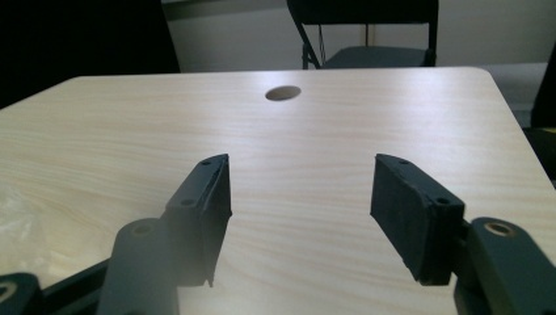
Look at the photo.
Input: Which sits closer to the camera, the point at (137, 109) or the point at (424, 247), in this frame? Tell me briefly.
Output: Closer: the point at (424, 247)
Input: How far does the point at (327, 26) lie from the point of view of this shot? Answer in a sentence.
Output: I'd estimate 141.0 cm.
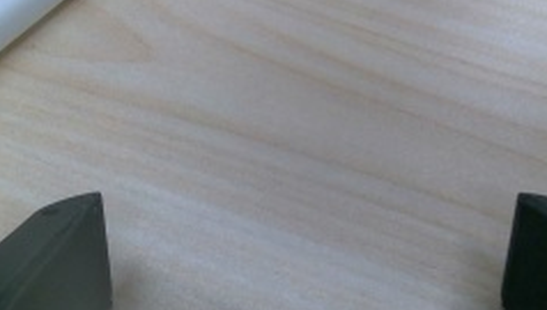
Input: Which sits closer to the camera, the point at (191, 237) or the point at (419, 97), in this frame? Tell me briefly.
Output: Closer: the point at (191, 237)
Input: How far does the point at (93, 31) lie from the point of view of this shot? Answer in a sentence.
Output: I'd estimate 14.3 cm.
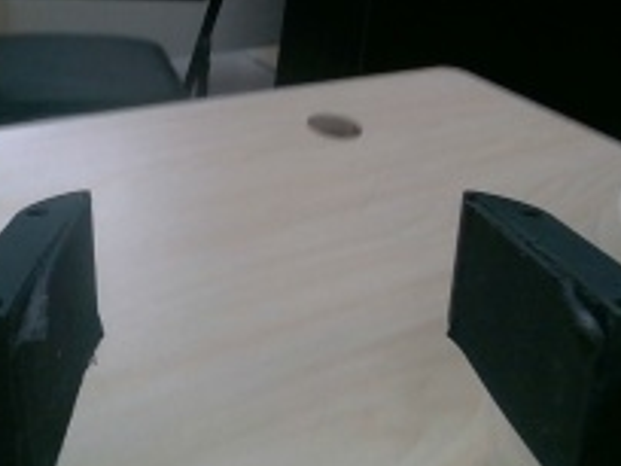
Input: Which sits closer to the camera, the point at (342, 397) or the point at (369, 38), in this frame? Tell me briefly.
Output: Closer: the point at (342, 397)
Input: How far does the point at (366, 202) lie from the point of view of this shot? Answer in a sentence.
Output: I'd estimate 49.3 cm.
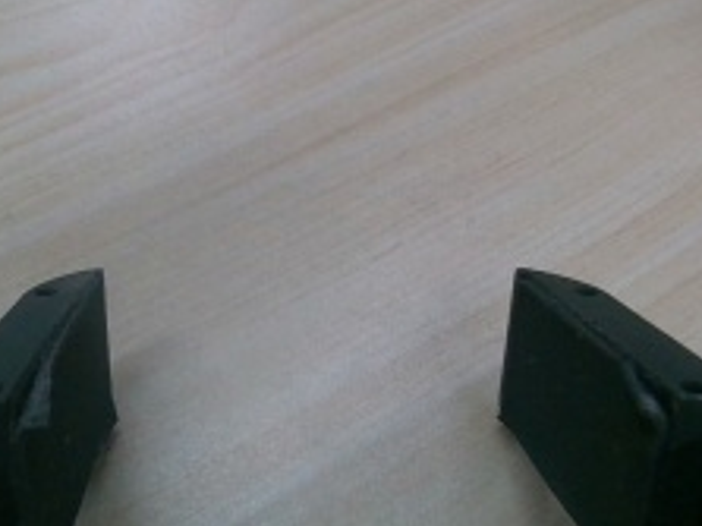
Input: Which sits closer to the camera, the point at (398, 86) or the point at (473, 291), in this frame? Tell me briefly.
Output: Closer: the point at (473, 291)
Input: How far does the point at (643, 171) lie from the point of view of this shot? Answer in a sentence.
Output: I'd estimate 15.7 cm.
